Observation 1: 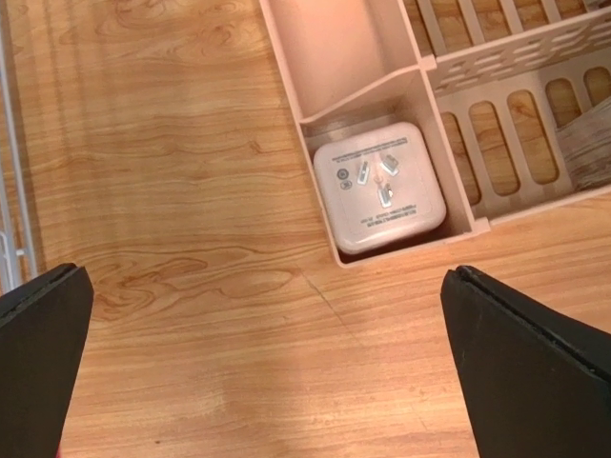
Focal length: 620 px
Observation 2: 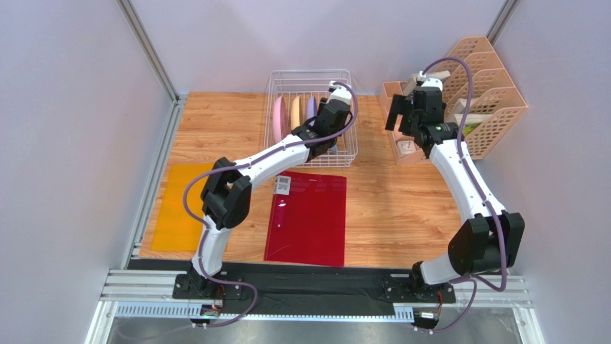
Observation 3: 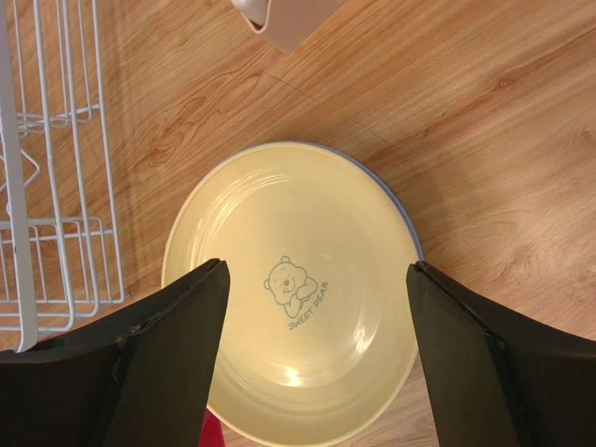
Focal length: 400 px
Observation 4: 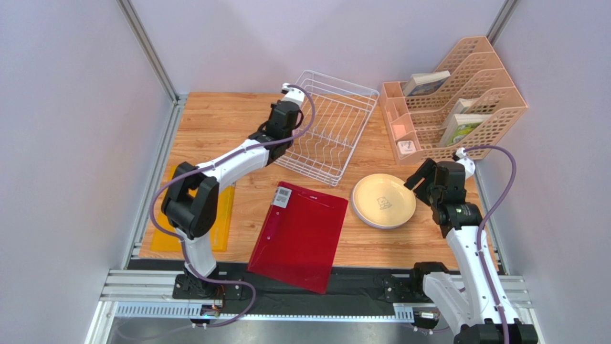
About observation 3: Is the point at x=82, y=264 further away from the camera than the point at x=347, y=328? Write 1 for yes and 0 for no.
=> 1
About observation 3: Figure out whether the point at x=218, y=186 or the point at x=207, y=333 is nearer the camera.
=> point at x=207, y=333
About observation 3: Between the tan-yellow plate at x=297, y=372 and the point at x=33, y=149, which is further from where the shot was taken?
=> point at x=33, y=149
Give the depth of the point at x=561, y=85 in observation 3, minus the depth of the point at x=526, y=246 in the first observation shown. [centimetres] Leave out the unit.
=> -14.1
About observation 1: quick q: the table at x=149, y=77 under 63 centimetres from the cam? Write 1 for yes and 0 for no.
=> 1
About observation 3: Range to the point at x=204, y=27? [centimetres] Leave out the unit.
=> 33.5
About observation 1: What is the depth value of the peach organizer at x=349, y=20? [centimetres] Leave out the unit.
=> 35.3
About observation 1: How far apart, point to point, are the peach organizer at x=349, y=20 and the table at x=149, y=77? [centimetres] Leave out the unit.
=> 12.9
